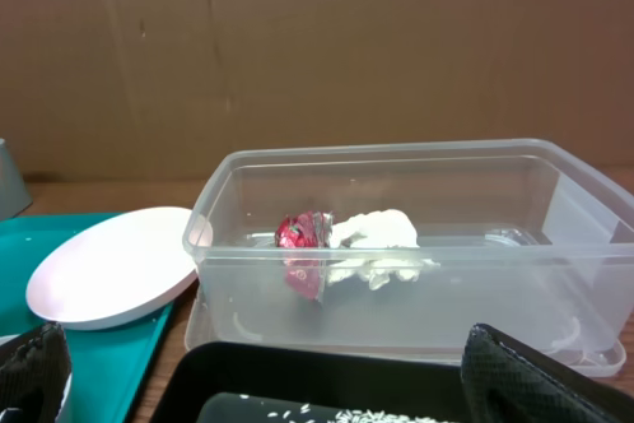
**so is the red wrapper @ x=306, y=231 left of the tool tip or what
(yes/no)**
No.

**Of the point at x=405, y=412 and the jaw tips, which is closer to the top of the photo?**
The jaw tips.

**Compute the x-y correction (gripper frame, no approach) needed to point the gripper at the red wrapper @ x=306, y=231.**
40 millimeters right; 131 millimeters down.

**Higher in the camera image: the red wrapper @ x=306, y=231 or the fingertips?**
The red wrapper @ x=306, y=231.

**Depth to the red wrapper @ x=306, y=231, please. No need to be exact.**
About 405 millimeters.

